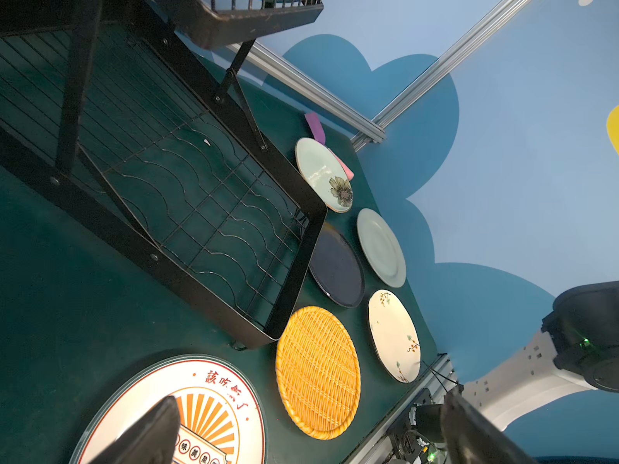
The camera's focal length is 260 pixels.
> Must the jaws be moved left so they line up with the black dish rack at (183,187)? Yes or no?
yes
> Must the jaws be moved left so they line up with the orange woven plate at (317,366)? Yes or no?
no
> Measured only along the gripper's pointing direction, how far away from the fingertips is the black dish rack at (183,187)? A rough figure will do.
roughly 30 cm
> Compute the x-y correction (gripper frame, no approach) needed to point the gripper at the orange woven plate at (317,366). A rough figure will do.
right by 1 cm; down by 24 cm
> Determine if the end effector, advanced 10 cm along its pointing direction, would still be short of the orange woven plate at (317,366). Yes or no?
yes
